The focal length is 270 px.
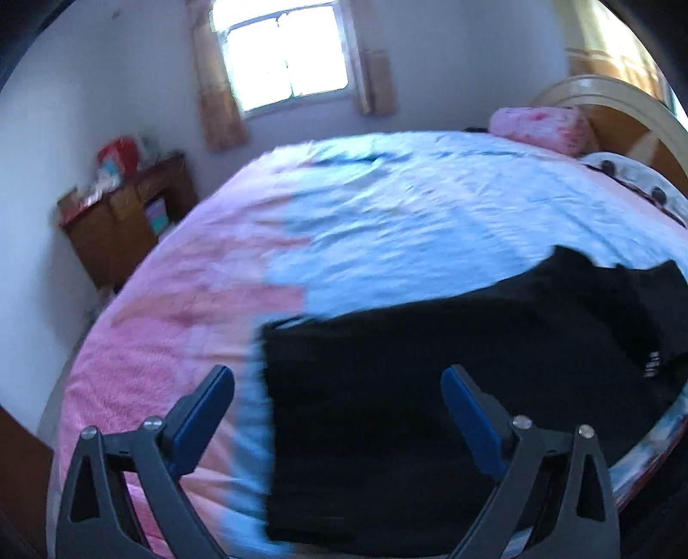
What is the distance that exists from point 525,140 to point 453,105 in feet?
3.931

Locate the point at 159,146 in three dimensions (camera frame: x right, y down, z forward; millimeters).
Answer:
(-1637, -1371, 1747)

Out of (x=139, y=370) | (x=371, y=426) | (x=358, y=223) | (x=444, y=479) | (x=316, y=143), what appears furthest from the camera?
(x=316, y=143)

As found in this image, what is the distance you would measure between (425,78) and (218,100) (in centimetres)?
173.4

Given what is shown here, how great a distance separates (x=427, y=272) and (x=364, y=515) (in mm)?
237

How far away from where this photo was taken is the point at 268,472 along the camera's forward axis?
0.459ft

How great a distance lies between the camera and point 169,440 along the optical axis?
0.186 feet

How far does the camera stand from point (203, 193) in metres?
2.109

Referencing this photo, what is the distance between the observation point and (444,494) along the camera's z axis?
0.342 ft

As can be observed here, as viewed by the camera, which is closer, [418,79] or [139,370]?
[139,370]

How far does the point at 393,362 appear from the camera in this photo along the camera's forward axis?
0.162 meters

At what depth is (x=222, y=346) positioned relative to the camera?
22.3cm

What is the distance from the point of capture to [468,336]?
16.9 centimetres

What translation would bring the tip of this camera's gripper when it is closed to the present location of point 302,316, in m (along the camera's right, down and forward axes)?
(-0.030, -0.014, 0.115)

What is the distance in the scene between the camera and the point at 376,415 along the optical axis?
0.145m

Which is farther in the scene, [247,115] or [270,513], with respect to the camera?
[247,115]

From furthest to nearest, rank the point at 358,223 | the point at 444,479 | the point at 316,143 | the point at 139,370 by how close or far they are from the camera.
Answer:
the point at 316,143
the point at 358,223
the point at 139,370
the point at 444,479

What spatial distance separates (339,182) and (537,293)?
46.0cm

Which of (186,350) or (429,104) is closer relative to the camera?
(186,350)

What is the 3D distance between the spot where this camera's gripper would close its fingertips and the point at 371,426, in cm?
5.2

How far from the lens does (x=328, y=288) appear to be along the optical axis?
0.274 metres

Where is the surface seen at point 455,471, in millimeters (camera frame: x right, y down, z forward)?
(69, 101, 114)

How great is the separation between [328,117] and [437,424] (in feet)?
7.535

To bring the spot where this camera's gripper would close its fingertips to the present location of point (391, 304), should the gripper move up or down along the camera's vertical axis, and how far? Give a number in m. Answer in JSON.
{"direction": "up", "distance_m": 0.025}

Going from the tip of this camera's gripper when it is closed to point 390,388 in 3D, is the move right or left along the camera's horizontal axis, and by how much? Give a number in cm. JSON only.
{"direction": "right", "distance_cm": 3.4}

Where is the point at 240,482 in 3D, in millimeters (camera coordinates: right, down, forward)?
(-63, 125, 134)

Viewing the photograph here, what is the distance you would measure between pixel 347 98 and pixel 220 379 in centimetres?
232.2
